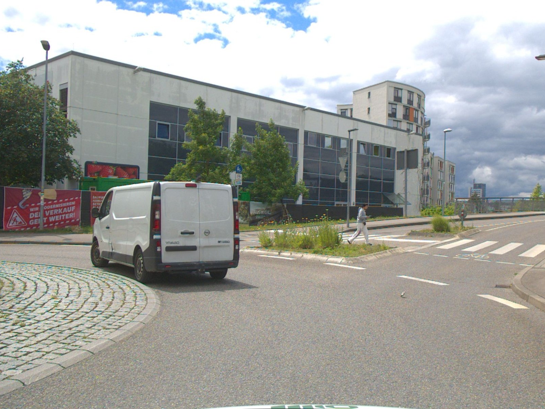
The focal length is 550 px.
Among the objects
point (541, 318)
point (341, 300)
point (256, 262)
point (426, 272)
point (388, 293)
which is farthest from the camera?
point (256, 262)

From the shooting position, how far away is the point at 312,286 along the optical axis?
10793mm

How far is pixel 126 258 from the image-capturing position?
1173cm

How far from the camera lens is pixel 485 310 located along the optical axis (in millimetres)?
8373

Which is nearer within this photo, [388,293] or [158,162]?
[388,293]

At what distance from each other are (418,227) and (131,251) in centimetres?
2161

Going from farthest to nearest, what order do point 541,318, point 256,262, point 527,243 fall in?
1. point 527,243
2. point 256,262
3. point 541,318

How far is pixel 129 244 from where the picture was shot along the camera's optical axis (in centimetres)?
1159

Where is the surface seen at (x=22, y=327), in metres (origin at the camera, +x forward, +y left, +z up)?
(6.41, 2.87, -1.35)

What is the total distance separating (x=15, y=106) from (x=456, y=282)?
2169 cm

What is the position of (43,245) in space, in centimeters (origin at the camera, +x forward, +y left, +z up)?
(2073, 855, -147)

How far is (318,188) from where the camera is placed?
2011 inches

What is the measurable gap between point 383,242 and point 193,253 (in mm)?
12683

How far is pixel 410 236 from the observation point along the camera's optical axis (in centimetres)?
2438

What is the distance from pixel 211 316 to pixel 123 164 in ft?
101

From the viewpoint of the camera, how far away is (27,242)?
21.0 meters

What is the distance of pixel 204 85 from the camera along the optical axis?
135 ft

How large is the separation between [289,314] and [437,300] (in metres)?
3.02

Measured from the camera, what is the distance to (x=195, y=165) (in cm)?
3293

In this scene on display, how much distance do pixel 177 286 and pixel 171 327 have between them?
369 centimetres

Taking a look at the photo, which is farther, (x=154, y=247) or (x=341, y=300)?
(x=154, y=247)

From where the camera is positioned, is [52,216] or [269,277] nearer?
[269,277]

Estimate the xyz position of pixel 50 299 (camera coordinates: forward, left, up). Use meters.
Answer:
(8.37, 3.34, -1.36)
